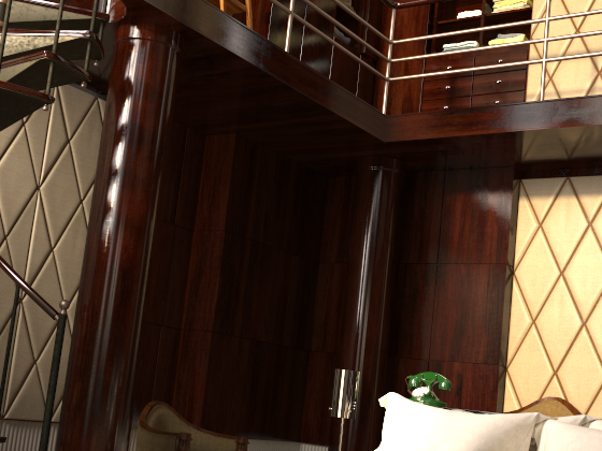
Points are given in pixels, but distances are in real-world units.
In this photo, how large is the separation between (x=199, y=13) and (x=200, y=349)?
2134 mm

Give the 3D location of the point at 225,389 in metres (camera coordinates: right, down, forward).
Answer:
(-0.45, 0.98, 5.67)

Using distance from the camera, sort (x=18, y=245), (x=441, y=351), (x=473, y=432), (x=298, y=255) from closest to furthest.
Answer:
1. (x=473, y=432)
2. (x=18, y=245)
3. (x=441, y=351)
4. (x=298, y=255)

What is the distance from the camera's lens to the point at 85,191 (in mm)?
5104

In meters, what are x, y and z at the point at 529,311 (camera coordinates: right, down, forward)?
(1.36, 0.52, 5.75)

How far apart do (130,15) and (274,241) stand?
7.43 ft

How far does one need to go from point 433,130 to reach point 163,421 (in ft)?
7.33

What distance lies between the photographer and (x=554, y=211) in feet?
19.0

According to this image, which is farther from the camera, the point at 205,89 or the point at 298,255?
the point at 298,255

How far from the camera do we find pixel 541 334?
223 inches

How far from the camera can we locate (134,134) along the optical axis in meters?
4.16

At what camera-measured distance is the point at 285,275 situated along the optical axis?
6.21 m

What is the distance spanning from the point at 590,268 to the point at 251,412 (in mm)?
2201

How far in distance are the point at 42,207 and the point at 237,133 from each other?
55.9 inches

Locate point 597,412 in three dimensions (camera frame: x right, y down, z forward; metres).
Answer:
(1.66, 1.05, 5.40)

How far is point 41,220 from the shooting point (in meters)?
4.85

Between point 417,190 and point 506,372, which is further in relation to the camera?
point 417,190

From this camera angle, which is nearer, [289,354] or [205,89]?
[205,89]

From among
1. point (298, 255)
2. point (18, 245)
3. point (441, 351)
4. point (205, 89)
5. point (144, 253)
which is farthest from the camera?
point (298, 255)

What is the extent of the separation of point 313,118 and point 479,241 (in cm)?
136

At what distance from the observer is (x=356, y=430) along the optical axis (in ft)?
18.7

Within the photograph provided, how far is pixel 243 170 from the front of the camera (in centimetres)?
586

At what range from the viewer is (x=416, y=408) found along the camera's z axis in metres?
2.87
